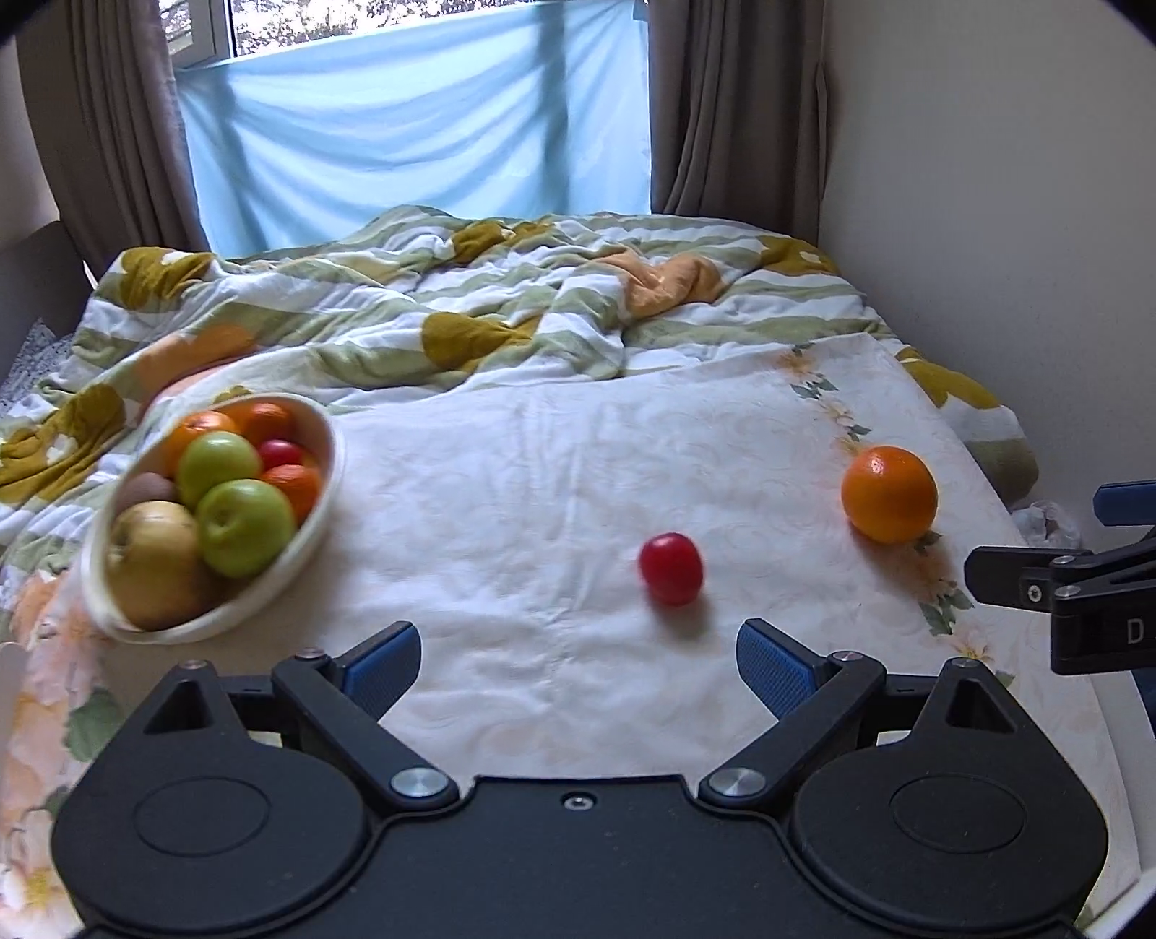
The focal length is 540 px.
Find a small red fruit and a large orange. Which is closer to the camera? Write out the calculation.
Small red fruit: at (668, 559), depth ≈ 23.7 cm
Large orange: at (202, 422), depth ≈ 27.7 cm
Comparison: 23.7 < 27.7
Answer: small red fruit
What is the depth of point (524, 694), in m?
0.216
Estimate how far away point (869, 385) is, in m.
0.355
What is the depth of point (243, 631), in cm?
23.4
